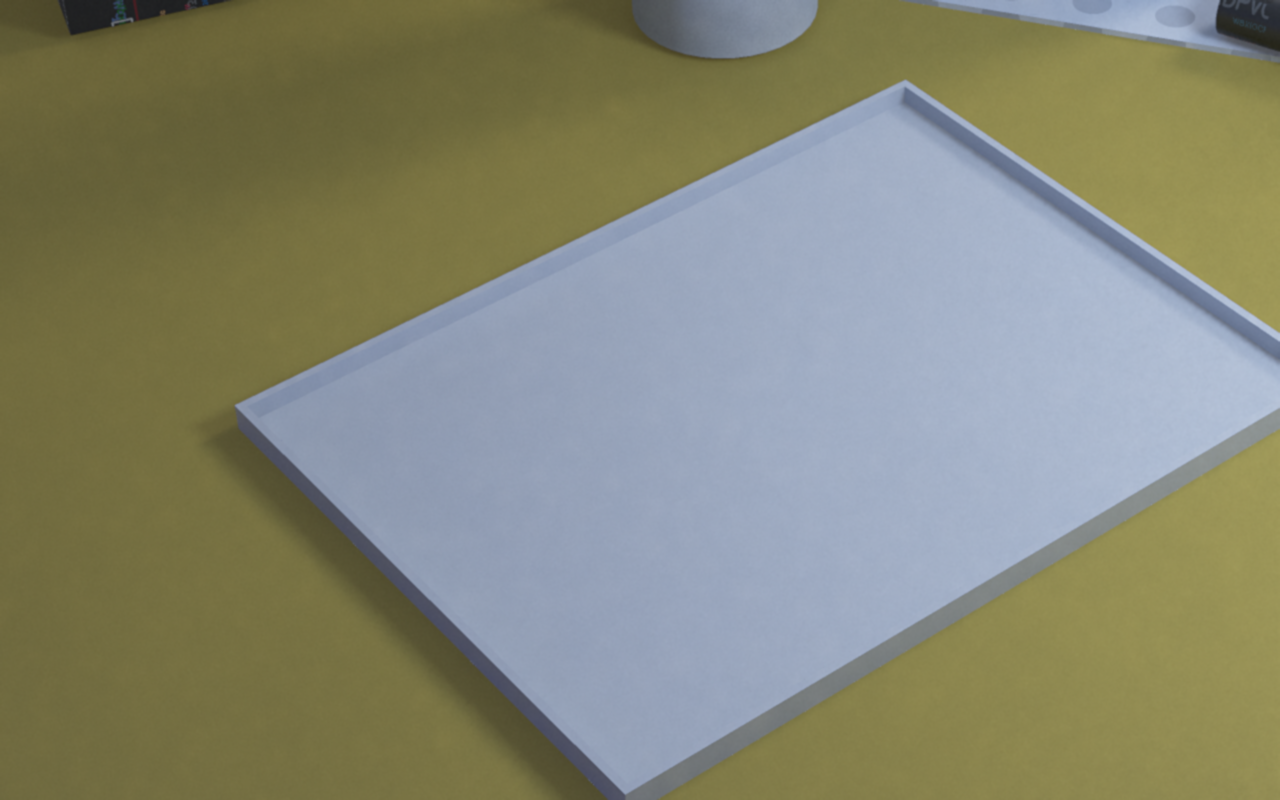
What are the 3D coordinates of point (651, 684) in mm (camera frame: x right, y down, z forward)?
(4, 89, 920)

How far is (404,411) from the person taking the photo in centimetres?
102.1

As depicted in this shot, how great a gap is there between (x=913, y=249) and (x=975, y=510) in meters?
0.14

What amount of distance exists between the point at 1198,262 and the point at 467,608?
311 millimetres

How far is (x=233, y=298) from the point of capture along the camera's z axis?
1.08m

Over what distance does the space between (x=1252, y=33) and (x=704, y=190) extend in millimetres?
233

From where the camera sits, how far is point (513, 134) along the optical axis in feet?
3.76

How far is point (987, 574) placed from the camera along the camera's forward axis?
0.94 metres

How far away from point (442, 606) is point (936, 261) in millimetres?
248

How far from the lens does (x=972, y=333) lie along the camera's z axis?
104.2 centimetres

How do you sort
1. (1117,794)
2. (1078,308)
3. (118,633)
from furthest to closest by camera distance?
(1078,308) → (118,633) → (1117,794)

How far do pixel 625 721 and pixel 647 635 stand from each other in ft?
0.12

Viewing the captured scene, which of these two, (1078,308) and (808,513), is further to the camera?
(1078,308)

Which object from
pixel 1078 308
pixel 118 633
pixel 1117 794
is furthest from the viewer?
pixel 1078 308

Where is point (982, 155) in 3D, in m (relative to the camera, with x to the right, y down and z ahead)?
(0.131, -0.093, 1.121)

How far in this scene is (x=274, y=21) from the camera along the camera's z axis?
47.74 inches

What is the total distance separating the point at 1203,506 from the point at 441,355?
0.27m

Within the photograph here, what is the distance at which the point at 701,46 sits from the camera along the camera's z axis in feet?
3.85

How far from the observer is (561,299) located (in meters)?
1.06

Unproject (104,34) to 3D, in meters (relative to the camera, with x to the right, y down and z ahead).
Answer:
(-0.221, -0.151, 1.210)

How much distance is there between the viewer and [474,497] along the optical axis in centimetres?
98.7

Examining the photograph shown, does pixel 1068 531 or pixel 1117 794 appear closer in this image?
pixel 1117 794
